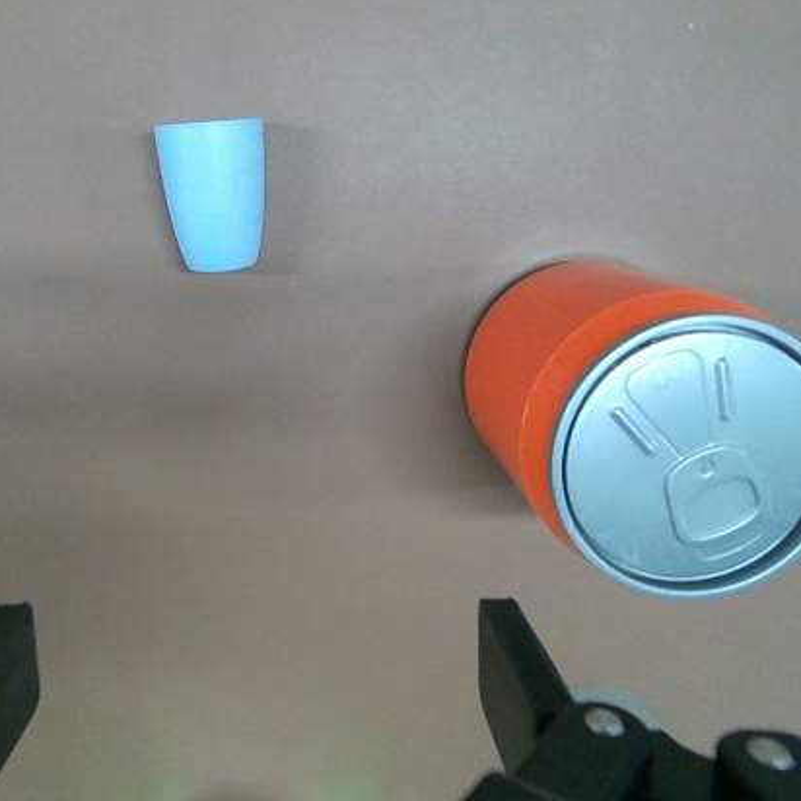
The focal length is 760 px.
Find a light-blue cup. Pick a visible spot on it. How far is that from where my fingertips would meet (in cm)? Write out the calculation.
Where the fingertips would meet: pixel (258, 611), depth: about 16.4 cm
Light-blue cup: pixel (210, 158), depth: about 50.7 cm
Ahead = object depth - fingertip depth = 50.7 - 16.4 = 34.3 cm
Right of the fingertips: about -5.5 cm
Down from the fingertips: about -18.0 cm
Distance = sqrt(ahead^2 + right^2 + down^2) = sqrt(34.3^2 + (-5.5)^2 + (-18.0)^2) = 39.1 cm
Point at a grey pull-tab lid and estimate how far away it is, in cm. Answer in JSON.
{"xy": [702, 442], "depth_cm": 41.0}
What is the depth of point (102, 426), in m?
0.628
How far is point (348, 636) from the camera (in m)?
0.663
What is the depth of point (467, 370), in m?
0.592
